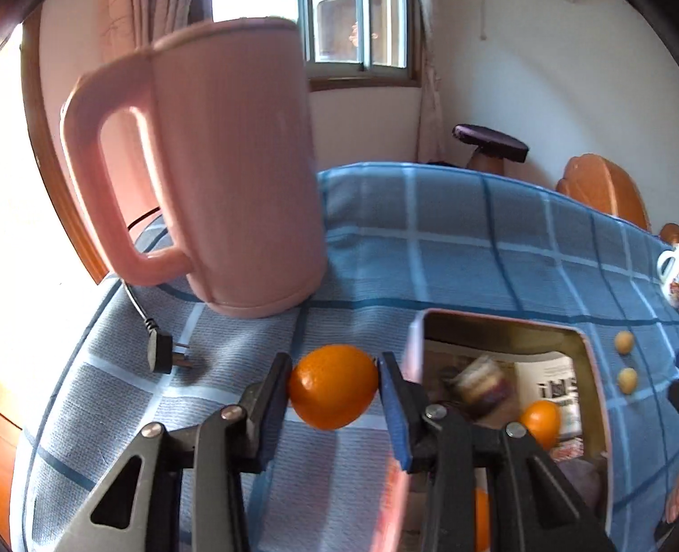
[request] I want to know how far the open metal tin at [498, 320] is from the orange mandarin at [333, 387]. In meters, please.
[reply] 0.133 m
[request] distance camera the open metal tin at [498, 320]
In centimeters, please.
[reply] 16.9 cm
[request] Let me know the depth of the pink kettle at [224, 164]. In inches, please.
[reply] 5.9 in
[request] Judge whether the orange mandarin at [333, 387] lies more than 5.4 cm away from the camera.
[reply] yep
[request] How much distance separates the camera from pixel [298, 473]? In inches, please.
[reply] 5.1 in
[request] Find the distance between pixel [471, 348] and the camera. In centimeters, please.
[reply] 19.7 cm
